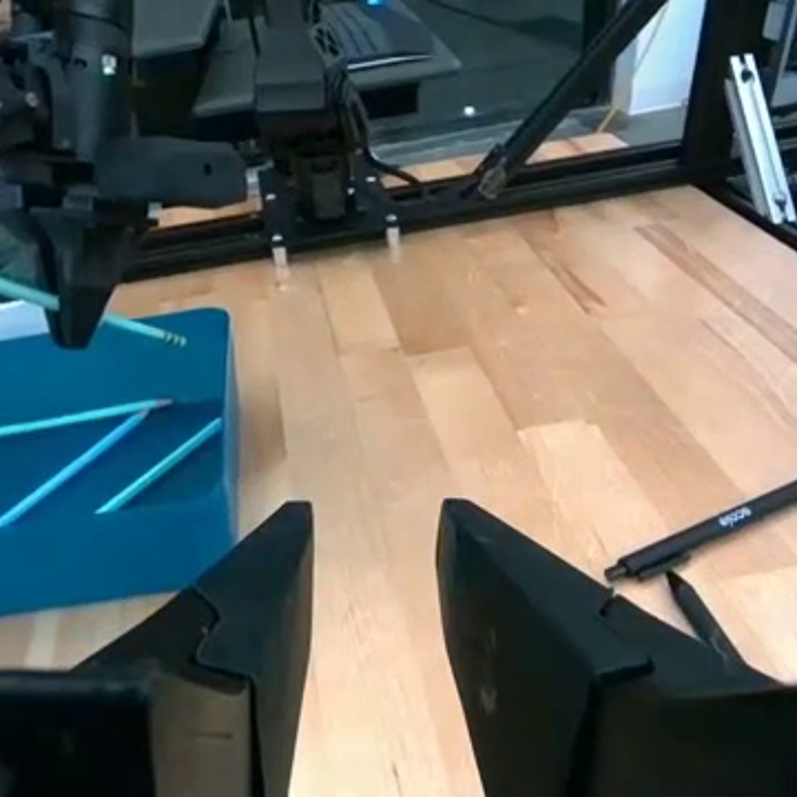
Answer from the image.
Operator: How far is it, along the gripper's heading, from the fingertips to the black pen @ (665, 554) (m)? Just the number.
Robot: 0.202
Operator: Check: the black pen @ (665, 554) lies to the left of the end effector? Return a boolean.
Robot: false
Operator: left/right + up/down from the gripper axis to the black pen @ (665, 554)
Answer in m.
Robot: 0.160 right / 0.129 down
